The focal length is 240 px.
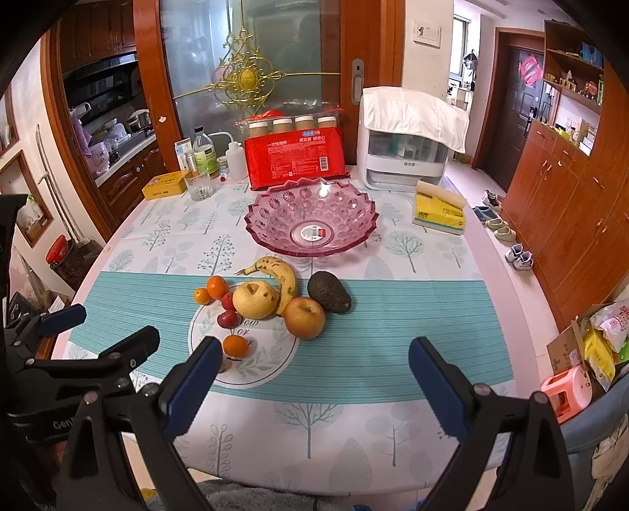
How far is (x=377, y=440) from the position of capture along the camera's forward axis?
268mm

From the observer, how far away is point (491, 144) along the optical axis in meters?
2.219

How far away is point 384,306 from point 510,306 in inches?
11.89

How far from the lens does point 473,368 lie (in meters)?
0.321

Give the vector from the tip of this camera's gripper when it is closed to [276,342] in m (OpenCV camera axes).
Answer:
(-0.065, 0.081, 0.246)

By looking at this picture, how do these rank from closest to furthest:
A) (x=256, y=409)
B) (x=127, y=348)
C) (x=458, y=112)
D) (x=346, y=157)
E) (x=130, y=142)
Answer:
(x=127, y=348) < (x=256, y=409) < (x=458, y=112) < (x=346, y=157) < (x=130, y=142)

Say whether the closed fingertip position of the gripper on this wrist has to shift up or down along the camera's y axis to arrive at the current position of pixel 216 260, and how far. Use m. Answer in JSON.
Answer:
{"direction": "up", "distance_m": 0.058}

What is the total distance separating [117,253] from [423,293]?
0.807 m

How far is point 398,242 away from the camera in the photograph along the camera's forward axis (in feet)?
1.703

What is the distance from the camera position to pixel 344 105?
637 millimetres

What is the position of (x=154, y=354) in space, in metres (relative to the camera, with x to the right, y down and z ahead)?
(-0.297, 0.155, 0.349)

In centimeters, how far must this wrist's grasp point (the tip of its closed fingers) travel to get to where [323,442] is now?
24.7

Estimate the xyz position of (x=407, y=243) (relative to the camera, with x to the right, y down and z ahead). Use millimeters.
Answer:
(209, -60, 516)

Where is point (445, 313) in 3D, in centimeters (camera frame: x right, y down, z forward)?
(24.2, 8.0, 39.7)

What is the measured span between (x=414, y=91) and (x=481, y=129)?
2.912 metres

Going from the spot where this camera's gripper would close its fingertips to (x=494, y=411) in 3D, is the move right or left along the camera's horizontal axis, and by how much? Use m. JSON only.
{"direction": "right", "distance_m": 0.062}

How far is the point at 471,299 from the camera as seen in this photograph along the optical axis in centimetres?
41.2

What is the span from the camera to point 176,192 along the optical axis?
70.0 centimetres

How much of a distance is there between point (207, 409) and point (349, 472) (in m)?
0.228

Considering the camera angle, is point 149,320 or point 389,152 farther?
point 389,152

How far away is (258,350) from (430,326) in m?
0.298

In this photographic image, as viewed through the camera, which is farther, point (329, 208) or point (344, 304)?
point (329, 208)

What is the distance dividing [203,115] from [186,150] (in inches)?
5.85

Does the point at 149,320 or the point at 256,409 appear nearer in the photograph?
the point at 256,409

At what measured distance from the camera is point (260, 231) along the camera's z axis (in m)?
0.487

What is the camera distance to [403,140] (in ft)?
1.767

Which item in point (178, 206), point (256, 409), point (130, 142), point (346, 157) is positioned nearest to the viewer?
point (256, 409)
